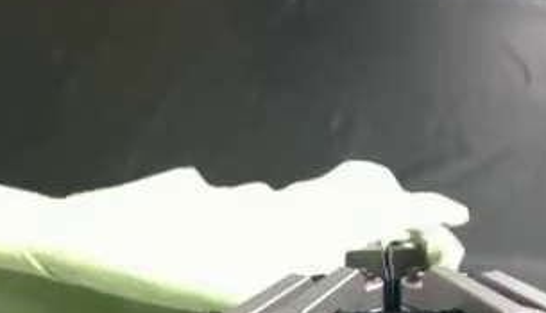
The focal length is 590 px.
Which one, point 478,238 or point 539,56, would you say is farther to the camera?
point 539,56

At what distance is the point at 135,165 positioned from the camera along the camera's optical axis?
35.3cm

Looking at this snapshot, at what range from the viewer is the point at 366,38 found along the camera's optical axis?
1.438 ft

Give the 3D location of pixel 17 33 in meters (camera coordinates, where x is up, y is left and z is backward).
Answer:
(0.095, 0.192, -0.472)

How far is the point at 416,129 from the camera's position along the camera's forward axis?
1.173 feet

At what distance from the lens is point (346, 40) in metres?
0.438

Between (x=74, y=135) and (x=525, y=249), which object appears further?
(x=74, y=135)

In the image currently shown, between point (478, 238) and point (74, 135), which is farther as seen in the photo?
point (74, 135)

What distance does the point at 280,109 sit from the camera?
1.254 ft

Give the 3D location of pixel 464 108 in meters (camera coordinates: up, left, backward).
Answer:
(0.031, -0.125, -0.371)

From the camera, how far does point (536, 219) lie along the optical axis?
0.979ft

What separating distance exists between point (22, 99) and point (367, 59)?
233mm

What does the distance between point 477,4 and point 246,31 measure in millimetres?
192

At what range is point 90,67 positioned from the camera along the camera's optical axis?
43.1 centimetres

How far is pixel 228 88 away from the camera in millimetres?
403

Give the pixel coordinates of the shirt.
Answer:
(47, 262)

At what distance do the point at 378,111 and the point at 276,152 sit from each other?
0.074 m

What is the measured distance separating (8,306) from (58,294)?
2.1 cm
